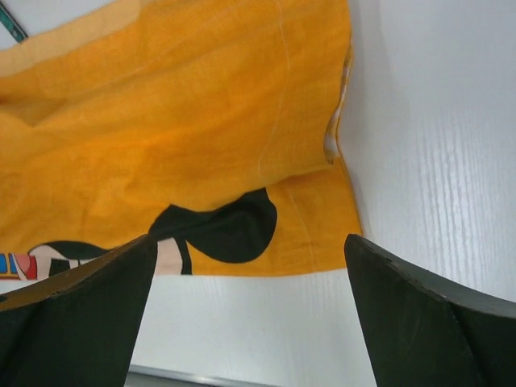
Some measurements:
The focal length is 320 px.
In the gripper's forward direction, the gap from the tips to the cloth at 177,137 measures 0.15 metres.
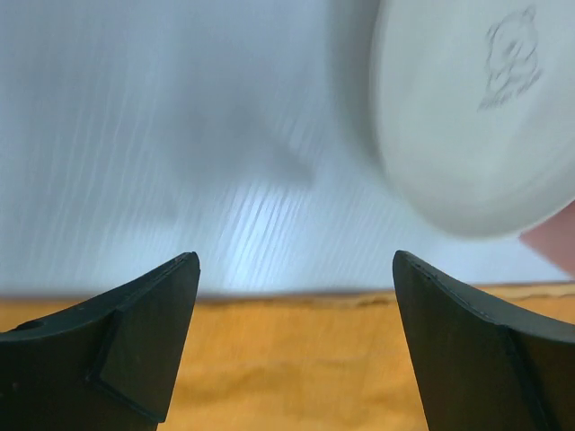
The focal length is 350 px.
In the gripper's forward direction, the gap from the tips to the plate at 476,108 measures 0.09 metres.
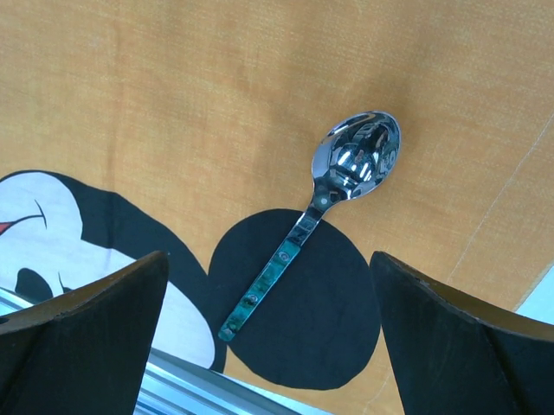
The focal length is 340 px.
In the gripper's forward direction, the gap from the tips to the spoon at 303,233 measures 0.05 metres.
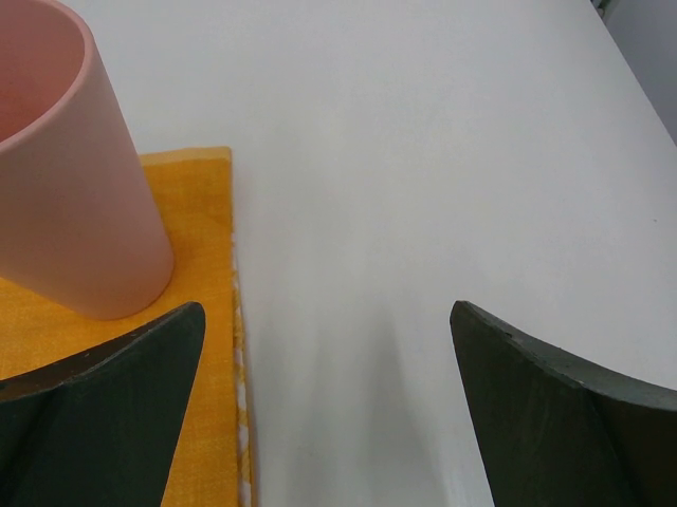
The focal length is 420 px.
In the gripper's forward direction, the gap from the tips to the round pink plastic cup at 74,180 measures 0.02 metres.
